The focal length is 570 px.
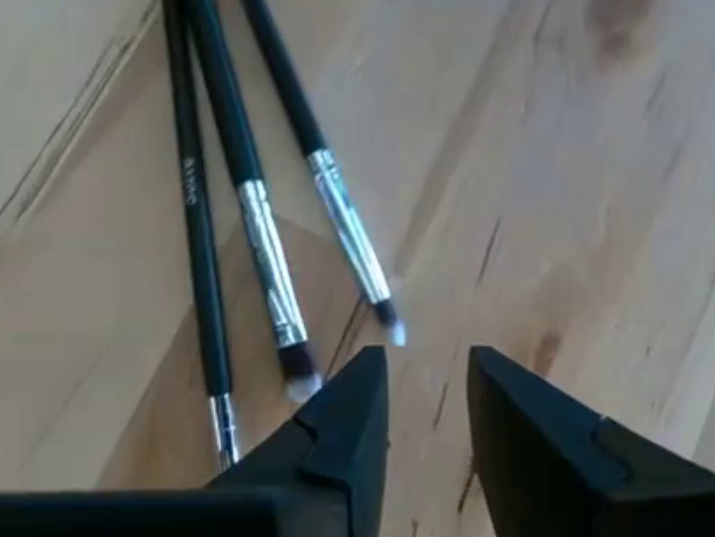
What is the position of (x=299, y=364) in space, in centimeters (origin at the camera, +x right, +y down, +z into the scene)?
(-1.4, 2.3, 14.1)

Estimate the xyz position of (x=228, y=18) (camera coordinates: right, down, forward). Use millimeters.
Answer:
(-34, -67, 153)

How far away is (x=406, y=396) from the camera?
0.465ft

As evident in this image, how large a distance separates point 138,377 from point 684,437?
139 mm

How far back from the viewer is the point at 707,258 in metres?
0.15

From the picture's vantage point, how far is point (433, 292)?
0.480 ft

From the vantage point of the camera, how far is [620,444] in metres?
0.07

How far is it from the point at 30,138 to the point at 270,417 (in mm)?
91

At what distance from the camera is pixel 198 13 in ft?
0.49

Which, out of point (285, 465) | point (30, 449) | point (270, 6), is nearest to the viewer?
point (285, 465)

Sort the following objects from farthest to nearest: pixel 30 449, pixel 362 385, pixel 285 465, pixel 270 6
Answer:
pixel 270 6
pixel 30 449
pixel 362 385
pixel 285 465

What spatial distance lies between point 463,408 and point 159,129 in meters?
0.10

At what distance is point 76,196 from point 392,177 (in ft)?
0.26

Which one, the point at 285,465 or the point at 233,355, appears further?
the point at 233,355

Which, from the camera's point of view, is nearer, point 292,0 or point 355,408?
point 355,408

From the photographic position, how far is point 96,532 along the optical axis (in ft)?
0.12

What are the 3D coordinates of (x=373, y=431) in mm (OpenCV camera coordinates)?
(2, 22, 77)

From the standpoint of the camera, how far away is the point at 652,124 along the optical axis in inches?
6.21

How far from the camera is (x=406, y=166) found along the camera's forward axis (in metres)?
0.15

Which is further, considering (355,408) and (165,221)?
(165,221)

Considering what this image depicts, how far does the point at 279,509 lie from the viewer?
35 mm

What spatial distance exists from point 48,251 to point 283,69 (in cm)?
7.4

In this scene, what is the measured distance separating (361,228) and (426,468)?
62 mm
